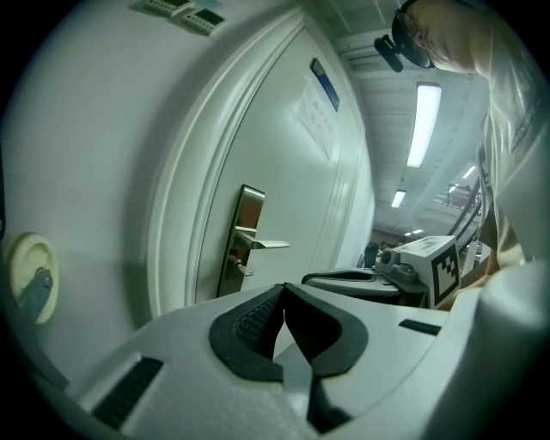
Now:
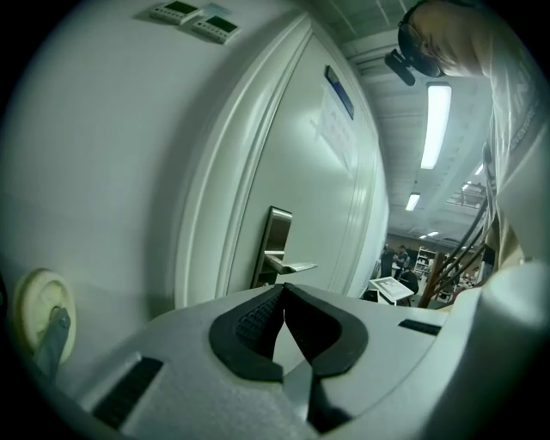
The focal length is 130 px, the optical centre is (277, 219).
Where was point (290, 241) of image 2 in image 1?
[263, 220]
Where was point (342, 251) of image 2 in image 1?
[321, 238]
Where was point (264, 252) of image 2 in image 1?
[235, 228]
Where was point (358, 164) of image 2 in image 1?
[340, 155]
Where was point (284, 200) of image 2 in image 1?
[258, 181]
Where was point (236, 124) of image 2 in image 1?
[211, 107]
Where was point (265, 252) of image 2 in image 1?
[236, 228]
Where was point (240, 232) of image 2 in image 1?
[212, 207]
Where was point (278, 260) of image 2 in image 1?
[249, 237]
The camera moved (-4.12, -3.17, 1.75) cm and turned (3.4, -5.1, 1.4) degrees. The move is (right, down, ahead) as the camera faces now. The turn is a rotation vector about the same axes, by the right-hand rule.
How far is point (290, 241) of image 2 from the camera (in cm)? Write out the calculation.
Match in image 1: (263, 220)
Lens distortion: small
With the camera's turn undone = (263, 220) rotated by (-3.4, 5.1, -1.4) degrees = (275, 228)
Disparity in x = 275 − 290 = -15 px
Pixels from centre = 275 − 277 = -2 px
Depth = (focal length × move right − pixels from centre × move ahead) ÷ disparity = (130 × (-4.12) − (-2) × 1.75) ÷ (-15) = (-535.6 − (-3.5)) ÷ (-15) = -532.1 ÷ (-15) = 35.5 cm
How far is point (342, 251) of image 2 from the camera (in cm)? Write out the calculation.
Match in image 1: (321, 238)
Lens distortion: small
With the camera's turn undone = (321, 238) rotated by (-3.4, 5.1, -1.4) degrees = (335, 246)
Disparity in x = 335 − 342 = -7 px, too small to triangulate
Depth ≈ 65.6 cm
